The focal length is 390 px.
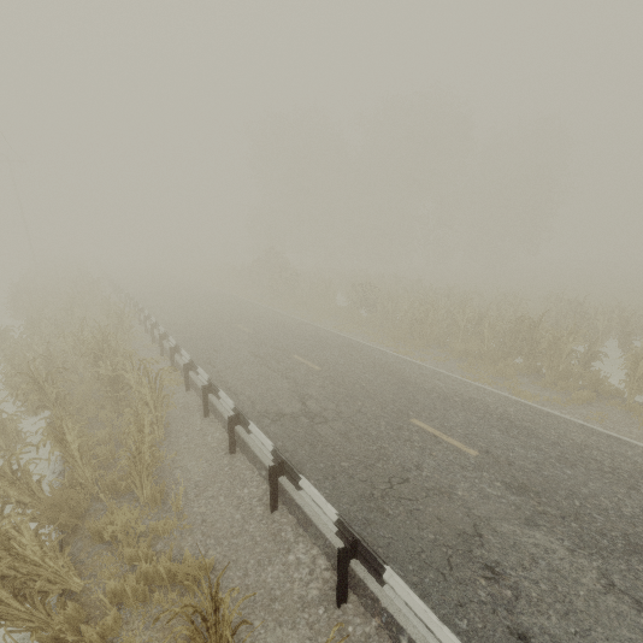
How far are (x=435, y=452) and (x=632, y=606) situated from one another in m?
3.58

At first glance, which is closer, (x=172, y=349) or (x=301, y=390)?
(x=301, y=390)

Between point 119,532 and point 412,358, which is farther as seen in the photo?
point 412,358

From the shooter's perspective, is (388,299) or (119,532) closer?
(119,532)

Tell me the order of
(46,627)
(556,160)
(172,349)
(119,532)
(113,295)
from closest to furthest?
(46,627)
(119,532)
(172,349)
(113,295)
(556,160)

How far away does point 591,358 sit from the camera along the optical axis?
1340 centimetres

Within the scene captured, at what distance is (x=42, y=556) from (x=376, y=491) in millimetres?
4922

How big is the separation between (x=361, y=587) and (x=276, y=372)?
7.83 metres

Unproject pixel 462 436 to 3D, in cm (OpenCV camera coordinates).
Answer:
(308, 253, 851)

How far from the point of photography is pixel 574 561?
208 inches

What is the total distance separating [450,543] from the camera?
5.58m

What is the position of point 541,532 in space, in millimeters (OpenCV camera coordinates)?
(3260, 3154, 5787)

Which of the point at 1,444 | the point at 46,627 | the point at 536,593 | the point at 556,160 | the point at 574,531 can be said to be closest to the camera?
the point at 46,627

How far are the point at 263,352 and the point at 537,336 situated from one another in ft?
32.0

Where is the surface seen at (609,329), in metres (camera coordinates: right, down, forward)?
(12.76, 0.38, 17.75)

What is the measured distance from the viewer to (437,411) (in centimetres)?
974

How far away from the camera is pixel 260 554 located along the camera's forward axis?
18.2ft

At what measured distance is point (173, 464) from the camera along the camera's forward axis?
25.3 ft

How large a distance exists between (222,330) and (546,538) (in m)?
14.6

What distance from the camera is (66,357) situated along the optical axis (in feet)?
44.0

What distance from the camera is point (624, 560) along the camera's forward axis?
5327mm
